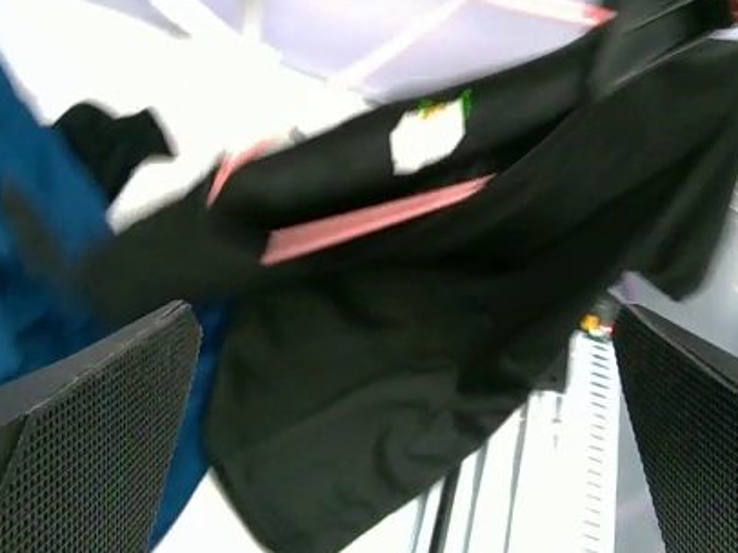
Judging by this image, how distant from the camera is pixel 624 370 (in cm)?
13.9

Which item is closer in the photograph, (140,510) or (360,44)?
(140,510)

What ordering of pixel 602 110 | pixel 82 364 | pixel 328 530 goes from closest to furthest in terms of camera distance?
pixel 82 364
pixel 602 110
pixel 328 530

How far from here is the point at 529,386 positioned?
601 mm

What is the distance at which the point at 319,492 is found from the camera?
1.742ft

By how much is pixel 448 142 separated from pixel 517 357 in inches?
11.90

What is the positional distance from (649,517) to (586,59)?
1.314 ft

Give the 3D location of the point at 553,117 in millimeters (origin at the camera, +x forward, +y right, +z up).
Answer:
(347, 93, 80)

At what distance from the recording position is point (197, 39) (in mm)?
838

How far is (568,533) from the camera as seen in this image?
55.1 centimetres

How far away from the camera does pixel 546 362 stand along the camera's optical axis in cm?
59.8

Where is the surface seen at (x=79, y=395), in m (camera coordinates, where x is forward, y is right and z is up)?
(0.100, -0.039, -0.016)

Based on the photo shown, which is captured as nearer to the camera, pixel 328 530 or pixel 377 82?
pixel 328 530

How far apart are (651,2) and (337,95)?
55.8 cm

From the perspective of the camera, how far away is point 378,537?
1.723ft

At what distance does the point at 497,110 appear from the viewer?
1.116 ft

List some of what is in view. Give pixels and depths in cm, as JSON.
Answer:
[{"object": "black t-shirt", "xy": [429, 331], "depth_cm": 62.2}]

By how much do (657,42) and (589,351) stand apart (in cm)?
38.3
